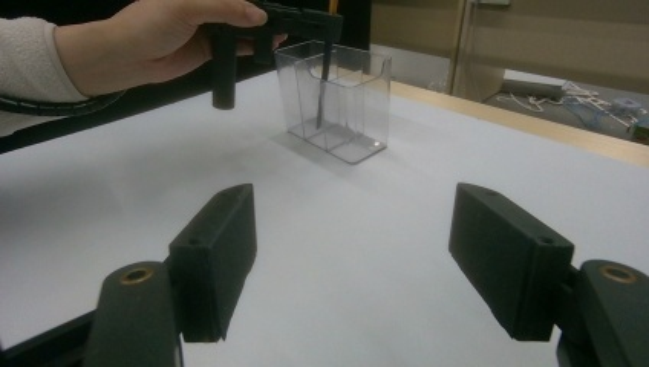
**Estimate, in the real 3D scene, the distance from point (472, 193) to point (259, 133).**
362 millimetres.

**I need to know: is point (250, 94) over 230 millimetres from the camera?**
Yes.

**How far from the camera would you say point (472, 193) is?**
94 millimetres.

**Is point (253, 312) farther from the camera than point (637, 227), or is it the other way around?**
Point (637, 227).

**Say whether point (375, 92) is located less than 200 millimetres from the camera that shot this.**
No.

**Is point (545, 297) more in the foreground than point (259, 133)?**
Yes.

**How far is point (375, 92) away from point (253, 312)?**
229 millimetres.

